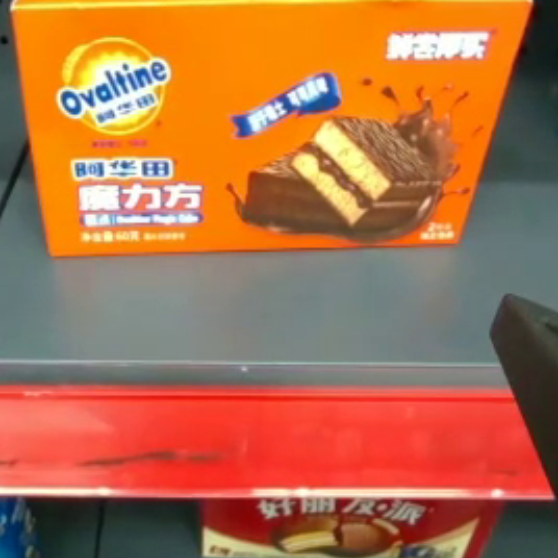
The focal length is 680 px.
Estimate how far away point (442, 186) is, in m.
0.329
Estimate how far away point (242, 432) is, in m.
0.256
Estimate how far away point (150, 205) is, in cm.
32.1
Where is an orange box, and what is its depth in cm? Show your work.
Position in the image: (263, 107)
Opposite edges: (27, 116), (498, 107)
Apparent size = √((498 - 27)² + (116 - 107)²) = 471 px
Physical size ≈ 21.1 cm
Depth = focal length × physical size / apparent size = 680 × 21.1 / 471 = 30.5 cm
